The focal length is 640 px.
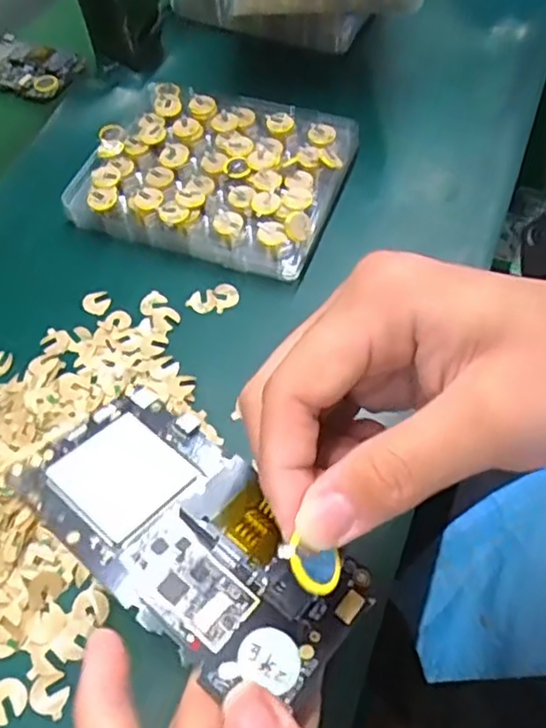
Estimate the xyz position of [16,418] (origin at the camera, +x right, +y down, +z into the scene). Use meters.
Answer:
(-0.144, 0.030, 0.363)

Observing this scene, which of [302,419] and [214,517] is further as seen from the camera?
[214,517]

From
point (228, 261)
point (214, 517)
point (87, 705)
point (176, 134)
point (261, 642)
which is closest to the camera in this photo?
point (87, 705)

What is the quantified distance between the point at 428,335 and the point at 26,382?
0.268 m

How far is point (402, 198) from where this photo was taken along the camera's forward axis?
46.1cm

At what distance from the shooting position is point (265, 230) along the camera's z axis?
0.409 meters

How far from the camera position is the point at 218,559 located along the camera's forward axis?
0.746 feet

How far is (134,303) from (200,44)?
281 mm

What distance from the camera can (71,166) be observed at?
47.3 cm

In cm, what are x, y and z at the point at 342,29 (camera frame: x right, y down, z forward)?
(5.8, -27.6, 51.4)

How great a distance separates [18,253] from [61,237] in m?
0.031

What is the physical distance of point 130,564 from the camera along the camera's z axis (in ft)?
0.730

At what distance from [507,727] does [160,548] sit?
276mm

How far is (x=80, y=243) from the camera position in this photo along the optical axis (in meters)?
0.442

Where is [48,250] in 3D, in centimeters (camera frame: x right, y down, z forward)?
(-15.6, -7.9, 44.2)

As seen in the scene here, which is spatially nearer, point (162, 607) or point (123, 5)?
point (162, 607)

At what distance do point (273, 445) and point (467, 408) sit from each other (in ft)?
0.188

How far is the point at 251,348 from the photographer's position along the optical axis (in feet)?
1.302

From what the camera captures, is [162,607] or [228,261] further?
[228,261]

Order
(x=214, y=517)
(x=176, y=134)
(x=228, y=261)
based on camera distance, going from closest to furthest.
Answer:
(x=214, y=517), (x=228, y=261), (x=176, y=134)

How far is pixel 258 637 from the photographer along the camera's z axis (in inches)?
8.40

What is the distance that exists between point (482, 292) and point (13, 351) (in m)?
0.304

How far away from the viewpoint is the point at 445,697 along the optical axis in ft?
1.445
